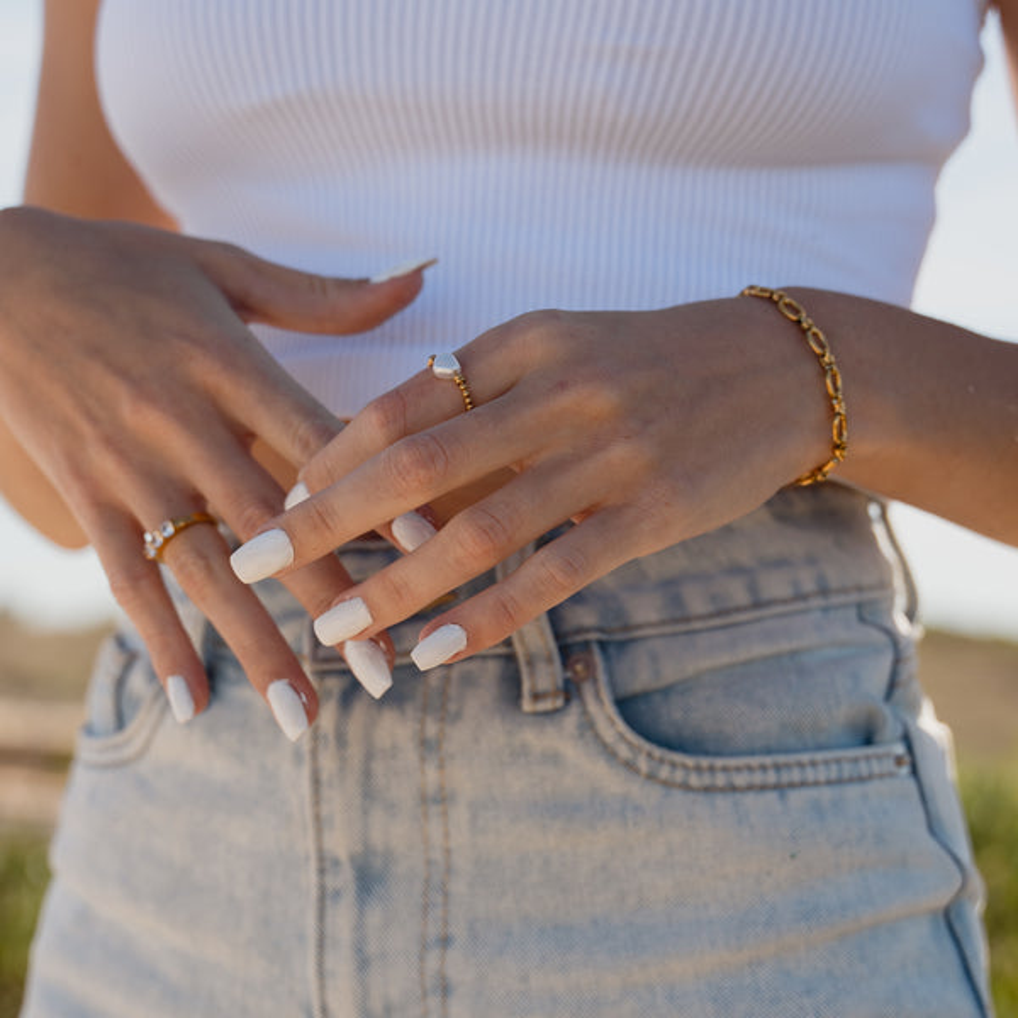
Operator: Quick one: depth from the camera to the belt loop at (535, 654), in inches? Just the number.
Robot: 22.5
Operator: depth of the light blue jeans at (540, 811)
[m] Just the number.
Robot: 0.566
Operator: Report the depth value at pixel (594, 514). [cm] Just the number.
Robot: 51.8
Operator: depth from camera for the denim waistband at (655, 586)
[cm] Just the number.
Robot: 59.0
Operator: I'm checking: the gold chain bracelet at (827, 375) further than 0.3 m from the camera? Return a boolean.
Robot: true
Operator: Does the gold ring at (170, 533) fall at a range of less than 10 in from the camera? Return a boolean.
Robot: false
